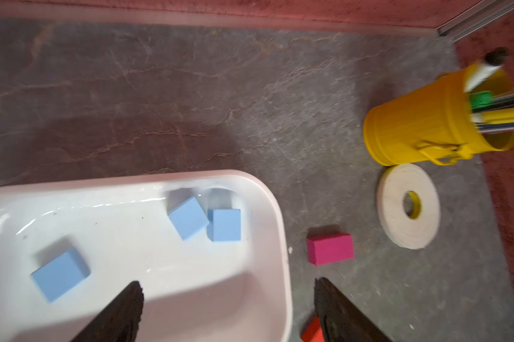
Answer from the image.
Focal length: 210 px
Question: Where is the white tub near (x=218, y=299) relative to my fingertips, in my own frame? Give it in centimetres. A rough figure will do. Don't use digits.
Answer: One centimetre left, thirteen centimetres down and eight centimetres forward.

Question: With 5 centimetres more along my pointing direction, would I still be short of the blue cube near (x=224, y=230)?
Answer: Yes.

